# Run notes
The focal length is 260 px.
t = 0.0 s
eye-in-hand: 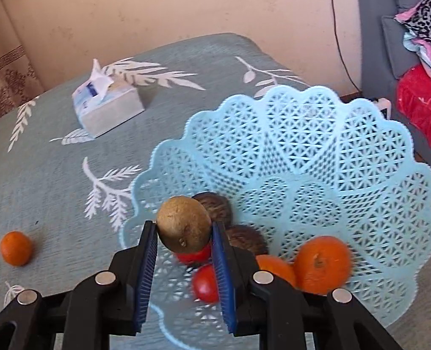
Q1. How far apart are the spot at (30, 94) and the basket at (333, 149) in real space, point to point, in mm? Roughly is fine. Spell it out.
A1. one thousand two hundred thirty-two millimetres

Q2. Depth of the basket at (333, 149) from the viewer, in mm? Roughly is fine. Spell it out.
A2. two hundred ten millimetres

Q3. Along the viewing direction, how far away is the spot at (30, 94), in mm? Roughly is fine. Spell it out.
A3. nine hundred twenty-nine millimetres

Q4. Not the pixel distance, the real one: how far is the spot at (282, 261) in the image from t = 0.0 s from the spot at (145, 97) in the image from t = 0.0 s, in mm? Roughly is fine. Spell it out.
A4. three hundred forty-six millimetres

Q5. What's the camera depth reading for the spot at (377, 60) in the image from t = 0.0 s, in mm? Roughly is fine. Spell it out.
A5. one thousand one hundred thirty-four millimetres

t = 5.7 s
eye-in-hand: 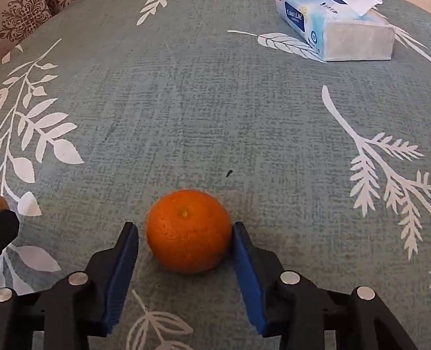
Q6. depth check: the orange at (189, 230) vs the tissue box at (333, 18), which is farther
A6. the tissue box

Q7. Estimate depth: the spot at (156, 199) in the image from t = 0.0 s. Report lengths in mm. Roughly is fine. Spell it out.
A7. two hundred three millimetres

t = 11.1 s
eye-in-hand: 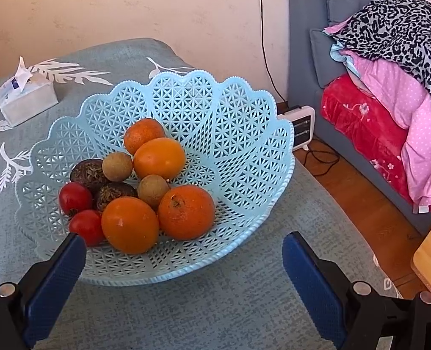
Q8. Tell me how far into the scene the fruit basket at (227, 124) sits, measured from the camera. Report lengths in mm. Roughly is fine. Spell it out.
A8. two hundred thirty-six millimetres

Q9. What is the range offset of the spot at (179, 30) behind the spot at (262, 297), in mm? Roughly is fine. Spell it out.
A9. nine hundred fifty-one millimetres

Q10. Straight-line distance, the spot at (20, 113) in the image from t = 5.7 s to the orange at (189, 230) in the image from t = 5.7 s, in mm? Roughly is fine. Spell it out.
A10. two hundred thirty-six millimetres

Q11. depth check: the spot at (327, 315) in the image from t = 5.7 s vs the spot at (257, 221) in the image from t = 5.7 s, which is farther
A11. the spot at (257, 221) in the image from t = 5.7 s

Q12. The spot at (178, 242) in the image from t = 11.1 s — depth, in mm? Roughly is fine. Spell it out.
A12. one hundred seventy-seven millimetres

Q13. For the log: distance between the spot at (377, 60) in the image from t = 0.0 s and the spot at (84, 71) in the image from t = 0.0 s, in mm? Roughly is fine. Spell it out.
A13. one thousand five hundred twenty-one millimetres

